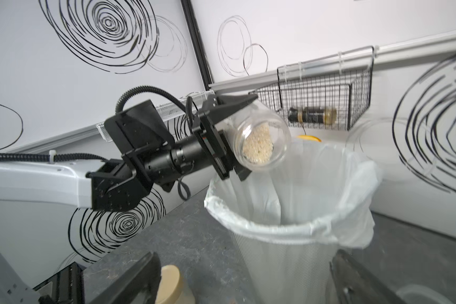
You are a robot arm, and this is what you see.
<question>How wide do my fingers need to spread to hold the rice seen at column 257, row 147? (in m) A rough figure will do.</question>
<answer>0.04</answer>
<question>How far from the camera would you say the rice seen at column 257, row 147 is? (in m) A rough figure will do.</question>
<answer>0.25</answer>
